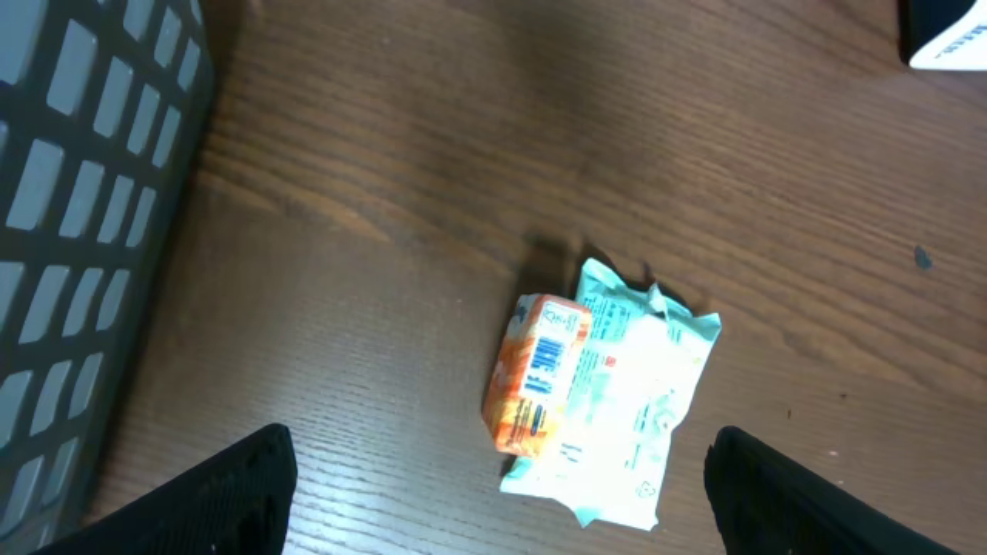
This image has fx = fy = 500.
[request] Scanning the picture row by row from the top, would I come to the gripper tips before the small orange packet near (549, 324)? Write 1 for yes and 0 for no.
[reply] 0
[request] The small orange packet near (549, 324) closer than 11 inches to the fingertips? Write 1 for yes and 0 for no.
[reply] 1
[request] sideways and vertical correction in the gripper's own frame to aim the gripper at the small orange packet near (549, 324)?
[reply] 1.0 inches to the right and 1.9 inches down
